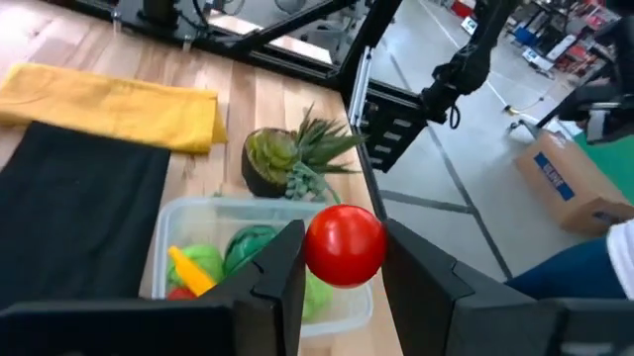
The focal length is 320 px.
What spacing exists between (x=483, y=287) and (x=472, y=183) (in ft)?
8.749

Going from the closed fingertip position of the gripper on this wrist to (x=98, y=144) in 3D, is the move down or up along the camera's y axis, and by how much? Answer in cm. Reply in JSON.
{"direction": "up", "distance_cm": 5.9}

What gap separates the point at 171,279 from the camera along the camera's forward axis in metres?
0.266

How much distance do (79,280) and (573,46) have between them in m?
7.452

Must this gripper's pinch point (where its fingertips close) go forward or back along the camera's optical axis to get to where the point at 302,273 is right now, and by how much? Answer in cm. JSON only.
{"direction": "back", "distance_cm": 2.1}

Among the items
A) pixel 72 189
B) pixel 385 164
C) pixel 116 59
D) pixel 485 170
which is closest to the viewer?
pixel 72 189

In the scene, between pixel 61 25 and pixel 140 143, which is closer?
pixel 140 143

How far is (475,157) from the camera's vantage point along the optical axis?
109.87 inches

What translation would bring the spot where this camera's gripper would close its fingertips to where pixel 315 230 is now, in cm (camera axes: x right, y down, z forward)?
(-1.1, -0.4, -1.6)

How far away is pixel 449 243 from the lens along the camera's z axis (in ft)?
6.171

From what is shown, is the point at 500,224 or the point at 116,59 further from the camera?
the point at 500,224

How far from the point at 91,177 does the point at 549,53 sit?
702.8 cm

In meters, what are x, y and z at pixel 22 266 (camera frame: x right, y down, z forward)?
(-0.242, 0.070, 0.259)

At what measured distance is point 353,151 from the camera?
1.843 ft

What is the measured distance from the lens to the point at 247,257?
27.5cm

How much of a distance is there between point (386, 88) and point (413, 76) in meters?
2.763

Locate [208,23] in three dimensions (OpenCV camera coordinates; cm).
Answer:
(-20.7, -29.5, 59.6)

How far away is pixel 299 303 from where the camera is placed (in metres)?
0.087

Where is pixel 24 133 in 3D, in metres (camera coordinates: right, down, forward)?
(-0.304, -0.048, 0.327)

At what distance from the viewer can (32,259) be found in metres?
0.264

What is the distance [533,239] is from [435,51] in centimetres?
281.5

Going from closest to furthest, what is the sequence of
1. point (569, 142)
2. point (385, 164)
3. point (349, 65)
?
1. point (349, 65)
2. point (385, 164)
3. point (569, 142)

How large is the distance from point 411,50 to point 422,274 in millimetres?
4197

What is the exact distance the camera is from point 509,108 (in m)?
3.948

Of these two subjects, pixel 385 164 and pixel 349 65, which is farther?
pixel 385 164

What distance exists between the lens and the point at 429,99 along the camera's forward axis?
2.565 ft

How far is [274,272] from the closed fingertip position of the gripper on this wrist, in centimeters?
4.6
